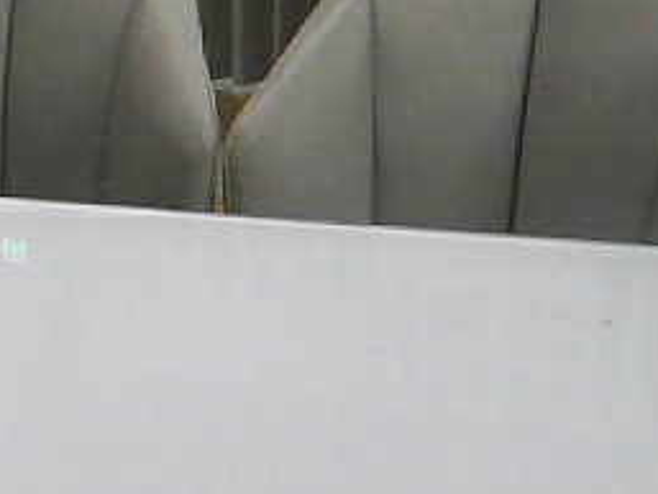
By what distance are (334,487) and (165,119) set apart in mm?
605

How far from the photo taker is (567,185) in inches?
45.37

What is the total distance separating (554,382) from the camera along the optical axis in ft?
2.27

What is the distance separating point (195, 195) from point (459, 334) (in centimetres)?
42.1

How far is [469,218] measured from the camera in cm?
117.9

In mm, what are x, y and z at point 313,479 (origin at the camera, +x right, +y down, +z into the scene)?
(-7, 109, 590)

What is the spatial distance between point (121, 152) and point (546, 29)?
1.293 ft

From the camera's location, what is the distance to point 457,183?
3.847ft

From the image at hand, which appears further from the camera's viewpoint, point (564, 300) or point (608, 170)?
point (608, 170)

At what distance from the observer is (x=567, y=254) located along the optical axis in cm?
86.7

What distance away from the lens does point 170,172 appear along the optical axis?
1.12 metres

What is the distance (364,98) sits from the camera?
1.16 meters

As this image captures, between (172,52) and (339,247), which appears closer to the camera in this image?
(339,247)

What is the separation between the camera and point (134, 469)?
0.59 meters

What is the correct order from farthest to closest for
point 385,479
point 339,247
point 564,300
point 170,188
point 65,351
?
point 170,188
point 339,247
point 564,300
point 65,351
point 385,479

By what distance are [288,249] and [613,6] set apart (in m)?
0.43

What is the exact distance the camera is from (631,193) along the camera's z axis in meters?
1.12

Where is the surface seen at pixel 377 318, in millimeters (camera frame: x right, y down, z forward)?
(29, 43, 764)

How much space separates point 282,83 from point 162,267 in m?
0.34

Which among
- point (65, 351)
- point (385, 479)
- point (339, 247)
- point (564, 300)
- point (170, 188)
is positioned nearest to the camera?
point (385, 479)

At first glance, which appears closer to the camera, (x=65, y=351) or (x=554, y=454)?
(x=554, y=454)

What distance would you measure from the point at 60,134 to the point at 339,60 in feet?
0.93

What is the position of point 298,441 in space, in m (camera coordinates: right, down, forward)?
(-0.015, 0.096, 0.623)
